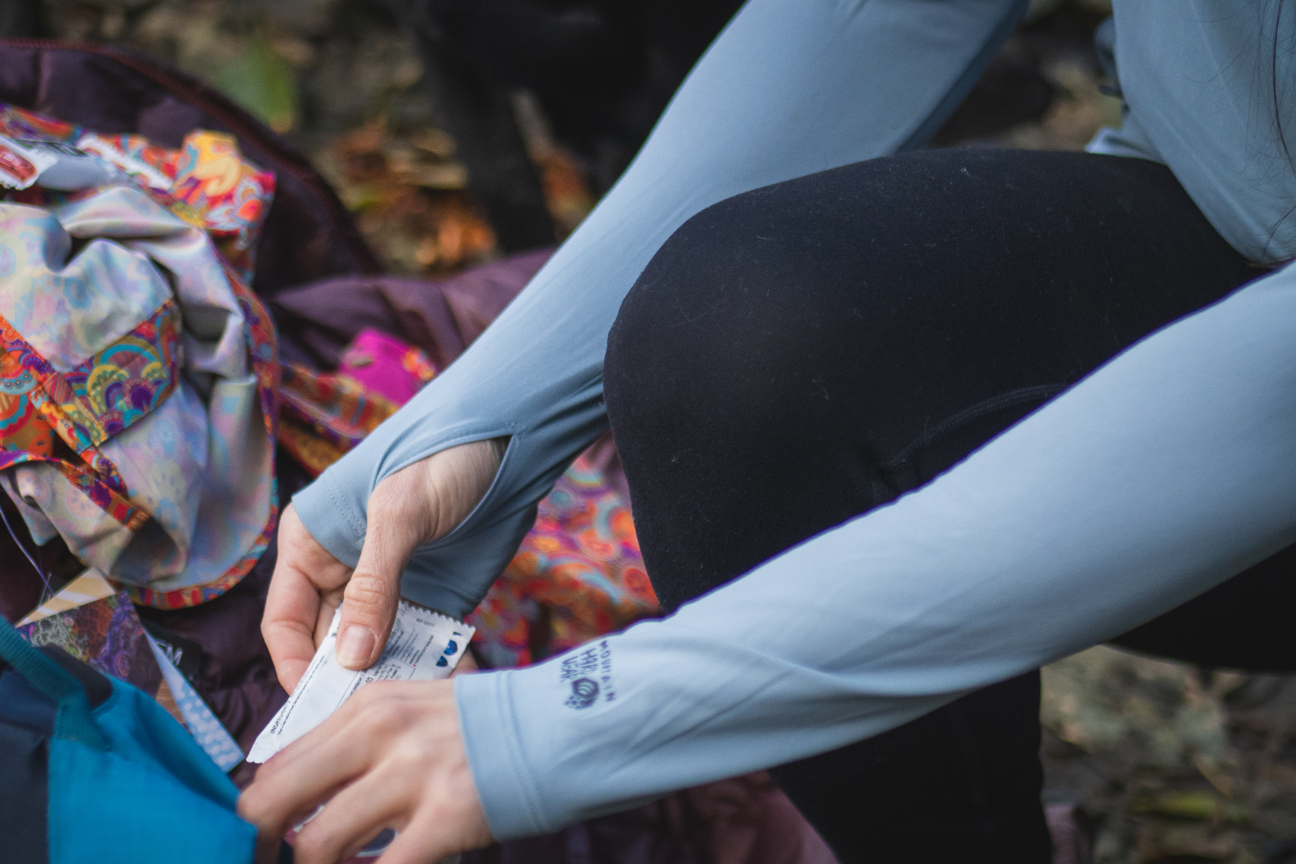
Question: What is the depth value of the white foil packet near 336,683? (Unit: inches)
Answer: 17.4

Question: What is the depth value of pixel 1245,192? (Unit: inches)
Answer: 17.9

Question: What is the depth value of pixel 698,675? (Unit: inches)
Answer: 14.2

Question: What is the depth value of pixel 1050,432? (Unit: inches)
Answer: 14.6

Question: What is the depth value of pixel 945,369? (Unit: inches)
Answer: 16.8

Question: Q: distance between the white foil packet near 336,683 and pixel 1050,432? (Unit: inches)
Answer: 10.5

